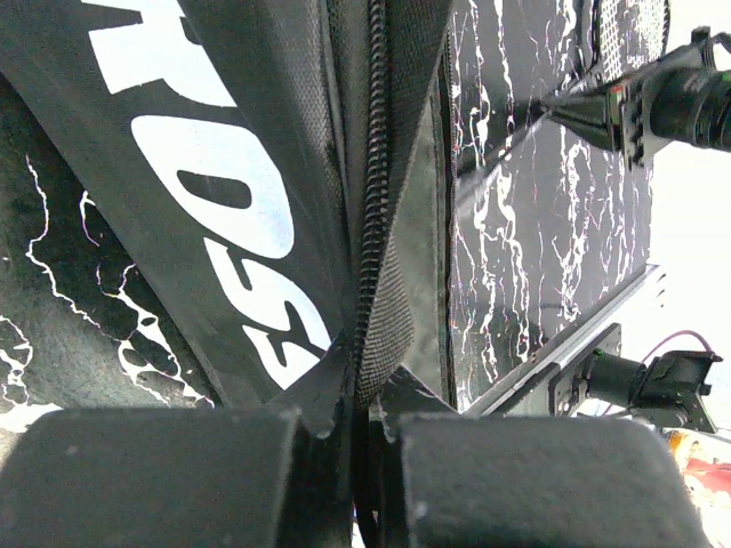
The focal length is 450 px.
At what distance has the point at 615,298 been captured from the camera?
65.0cm

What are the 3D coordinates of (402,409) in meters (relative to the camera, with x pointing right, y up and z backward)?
(0.006, -0.023, -0.080)

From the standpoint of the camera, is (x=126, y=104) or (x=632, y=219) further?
(x=632, y=219)

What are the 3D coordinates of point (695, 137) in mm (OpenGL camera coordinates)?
(253, 109, -340)

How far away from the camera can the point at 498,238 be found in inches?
16.77

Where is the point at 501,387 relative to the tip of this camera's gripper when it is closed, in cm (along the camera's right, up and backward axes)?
(14.6, -9.7, -32.4)

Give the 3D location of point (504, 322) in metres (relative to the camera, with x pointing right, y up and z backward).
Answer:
(0.140, -0.045, -0.455)

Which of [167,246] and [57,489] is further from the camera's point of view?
[167,246]

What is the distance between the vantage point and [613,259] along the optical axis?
62.1cm

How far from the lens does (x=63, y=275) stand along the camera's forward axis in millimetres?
202

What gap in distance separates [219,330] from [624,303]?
63.5 centimetres

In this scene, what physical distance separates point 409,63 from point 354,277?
0.042 meters

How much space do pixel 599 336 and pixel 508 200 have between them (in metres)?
0.299

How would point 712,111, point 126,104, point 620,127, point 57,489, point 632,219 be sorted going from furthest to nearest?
point 632,219 > point 620,127 > point 712,111 > point 126,104 > point 57,489

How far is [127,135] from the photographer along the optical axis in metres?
0.188

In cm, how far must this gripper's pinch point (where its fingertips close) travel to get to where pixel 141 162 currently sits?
12.8

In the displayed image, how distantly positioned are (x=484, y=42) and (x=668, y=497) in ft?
1.344

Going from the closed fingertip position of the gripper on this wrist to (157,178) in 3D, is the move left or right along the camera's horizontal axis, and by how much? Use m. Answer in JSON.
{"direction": "left", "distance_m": 0.091}

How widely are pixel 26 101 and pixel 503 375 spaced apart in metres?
0.440

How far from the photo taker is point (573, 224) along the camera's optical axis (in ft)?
1.719

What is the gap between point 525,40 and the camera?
409 millimetres

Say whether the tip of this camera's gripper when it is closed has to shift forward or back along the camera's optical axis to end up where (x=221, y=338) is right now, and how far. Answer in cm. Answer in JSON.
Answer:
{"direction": "forward", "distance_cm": 8.6}

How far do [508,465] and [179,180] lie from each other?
0.196 metres

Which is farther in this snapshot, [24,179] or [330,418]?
[24,179]

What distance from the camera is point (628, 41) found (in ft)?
1.741

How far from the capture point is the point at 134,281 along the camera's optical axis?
0.222 meters

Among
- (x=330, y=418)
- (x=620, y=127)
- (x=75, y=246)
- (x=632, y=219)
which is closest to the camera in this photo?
(x=330, y=418)
